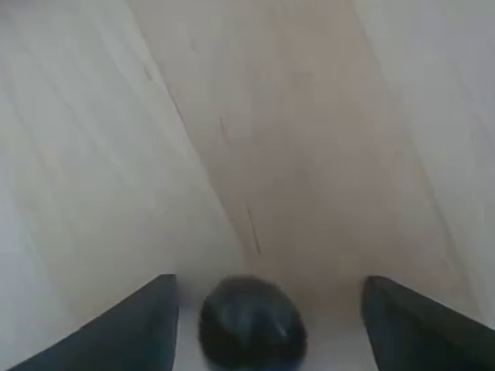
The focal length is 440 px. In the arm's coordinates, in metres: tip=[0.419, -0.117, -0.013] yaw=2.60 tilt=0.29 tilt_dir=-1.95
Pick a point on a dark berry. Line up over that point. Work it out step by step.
Dark berry: pixel (252, 330)
Going straight down, the gripper lands at: (272, 311)
Offset right in the image ≈ -0.006 m
Offset up in the image ≈ -0.002 m
Image right, in the arm's axes = (cos(yaw), sin(yaw)) = (cos(2.60), sin(2.60)) = (-0.857, 0.516)
Image up, in the arm's axes = (-sin(yaw), cos(yaw)) = (-0.516, -0.857)
Move = offset right × image right + offset up × image up = -0.006 × (-0.857, 0.516) + (-0.002) × (-0.516, -0.857) = (0.006, -0.001) m
Target = tip + move = (0.419, -0.117) + (0.006, -0.001) = (0.425, -0.118) m
Distance to move = √(0.006² + (-0.001)²) = 0.006 m
Lined up before moving (within 0.02 m)? 0.006 < 0.02, so yes
